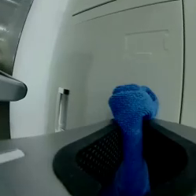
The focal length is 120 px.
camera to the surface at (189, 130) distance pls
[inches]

3 inches.

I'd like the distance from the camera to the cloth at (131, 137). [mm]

99 millimeters.

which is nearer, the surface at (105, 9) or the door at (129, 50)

The door at (129, 50).

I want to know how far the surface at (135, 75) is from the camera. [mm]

145 millimeters.

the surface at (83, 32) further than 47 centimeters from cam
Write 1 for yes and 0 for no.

0

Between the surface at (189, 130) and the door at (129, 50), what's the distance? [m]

0.12 meters.

